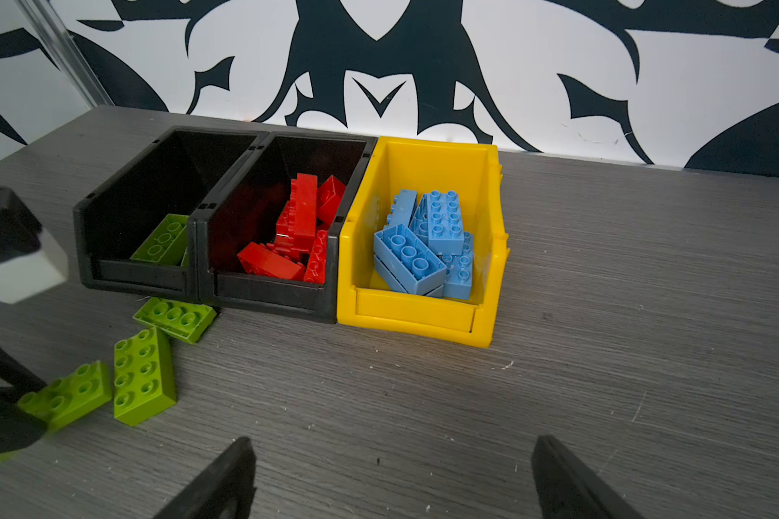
Prompt: What move do the gripper fingers need, in their own frame, to reach the yellow container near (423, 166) (m)? Roughly is fine.
Response: 0.03 metres right, then 0.03 metres up, then 0.27 metres forward

Prompt: What is the full left/right, up/down, forward/back move of the jaws toward the black bin near (237, 216) (m)? Roughly is fine.
Response: 0.14 metres left, then 0.00 metres up, then 0.21 metres forward

Prompt: Required end-effector translation to the red lego near (330, 191) (m)? Roughly is fine.
Response: 0.06 metres left, then 0.01 metres up, then 0.25 metres forward

Prompt: Need the left-right offset of the blue brick near (417, 269) wrt the fingertips. In m, please. Roughly is fine.
Response: 0.02 metres right

Prompt: How far must you still advance to be level with the blue brick near (417, 269) (m)? Roughly is fine.
Response: Approx. 0.17 metres

